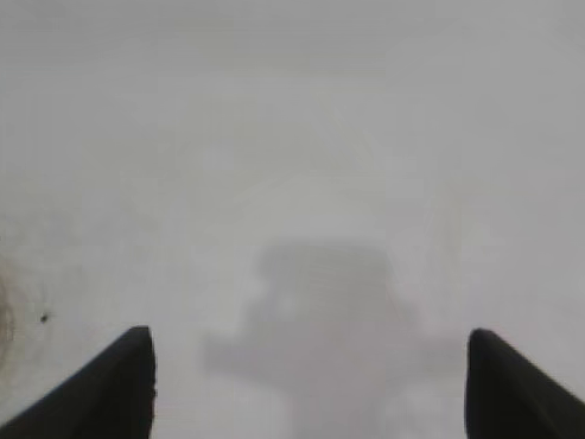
The image puts pixel x=183, y=319 at a depth of 398 millimeters.
The distance between the lens and pixel x=558, y=394 is 94 millimeters.
The distance between the camera and pixel x=173, y=278 comes out to 401 millimeters.
In the real scene, pixel x=183, y=319 and pixel x=173, y=278 are separated by 28 millimeters, point to point.
The camera sees pixel x=32, y=349 at a depth of 399 millimeters.
Measured from the camera, pixel x=230, y=408 is 392 millimeters away.
In camera coordinates, pixel x=509, y=81 has a depth of 423 millimeters.
